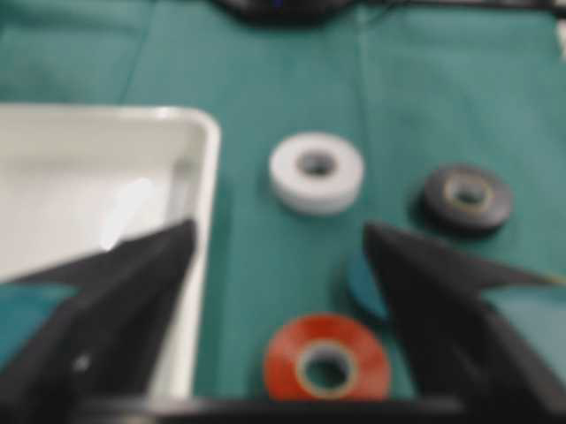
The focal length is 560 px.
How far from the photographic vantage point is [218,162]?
1.615 feet

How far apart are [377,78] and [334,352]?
33.6 centimetres

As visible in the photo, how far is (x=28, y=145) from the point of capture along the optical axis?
0.471 m

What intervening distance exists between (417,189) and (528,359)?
0.401 metres

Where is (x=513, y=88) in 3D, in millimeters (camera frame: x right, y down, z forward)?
(250, -125, 587)

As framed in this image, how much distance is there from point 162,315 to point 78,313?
4.7 centimetres

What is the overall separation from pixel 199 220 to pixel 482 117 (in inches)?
12.65

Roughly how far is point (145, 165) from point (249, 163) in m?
0.089

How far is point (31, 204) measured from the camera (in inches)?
17.57

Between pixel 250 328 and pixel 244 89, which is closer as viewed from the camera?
pixel 250 328

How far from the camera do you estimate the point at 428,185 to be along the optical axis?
454mm

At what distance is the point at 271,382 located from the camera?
1.111 ft

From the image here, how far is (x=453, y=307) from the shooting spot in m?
0.098

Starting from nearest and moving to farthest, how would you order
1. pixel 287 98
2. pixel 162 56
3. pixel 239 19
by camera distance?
pixel 287 98 < pixel 162 56 < pixel 239 19

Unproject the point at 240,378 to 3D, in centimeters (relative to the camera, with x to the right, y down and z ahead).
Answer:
(-2.1, 10.8, 35.6)

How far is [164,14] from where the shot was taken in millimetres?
668

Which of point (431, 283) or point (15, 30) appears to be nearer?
point (431, 283)

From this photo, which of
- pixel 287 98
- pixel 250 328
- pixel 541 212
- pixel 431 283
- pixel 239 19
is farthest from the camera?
pixel 239 19

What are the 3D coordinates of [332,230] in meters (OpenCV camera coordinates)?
(0.046, 0.018, 0.444)

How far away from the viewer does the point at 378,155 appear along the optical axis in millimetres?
507

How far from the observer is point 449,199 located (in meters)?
0.443

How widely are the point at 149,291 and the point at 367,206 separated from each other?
34.6 cm

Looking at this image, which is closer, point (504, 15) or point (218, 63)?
point (218, 63)
